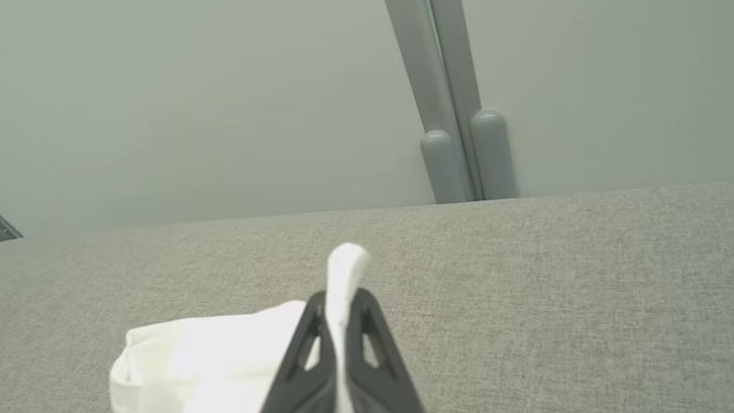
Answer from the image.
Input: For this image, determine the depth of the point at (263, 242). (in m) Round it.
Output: 0.34
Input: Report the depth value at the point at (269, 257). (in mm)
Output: 323
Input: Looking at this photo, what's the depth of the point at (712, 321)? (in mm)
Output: 199
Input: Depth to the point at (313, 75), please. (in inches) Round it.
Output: 23
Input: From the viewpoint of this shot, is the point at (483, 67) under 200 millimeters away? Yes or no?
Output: no
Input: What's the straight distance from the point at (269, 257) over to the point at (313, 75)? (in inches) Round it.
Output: 13
